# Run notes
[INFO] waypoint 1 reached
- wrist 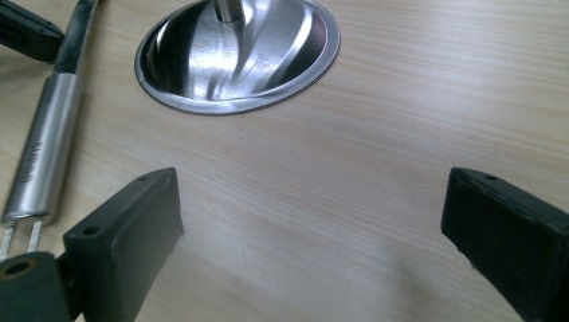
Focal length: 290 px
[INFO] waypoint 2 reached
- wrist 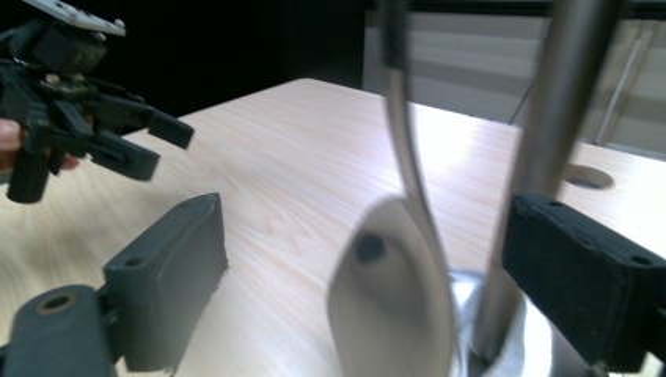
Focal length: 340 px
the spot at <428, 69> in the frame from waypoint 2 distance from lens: 1403 mm.
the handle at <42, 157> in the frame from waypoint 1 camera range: 149 mm.
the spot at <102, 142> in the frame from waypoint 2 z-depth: 231 mm.
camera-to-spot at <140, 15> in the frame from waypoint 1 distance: 249 mm.
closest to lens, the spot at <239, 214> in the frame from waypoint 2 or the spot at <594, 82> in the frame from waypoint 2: The spot at <594, 82> in the frame from waypoint 2.
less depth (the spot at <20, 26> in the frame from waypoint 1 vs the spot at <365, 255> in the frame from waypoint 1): The spot at <365, 255> in the frame from waypoint 1.
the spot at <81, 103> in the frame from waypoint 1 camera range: 188 mm.
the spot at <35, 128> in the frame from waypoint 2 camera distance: 207 mm.
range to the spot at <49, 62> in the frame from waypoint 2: 237 mm.
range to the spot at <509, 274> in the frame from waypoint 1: 70 mm.
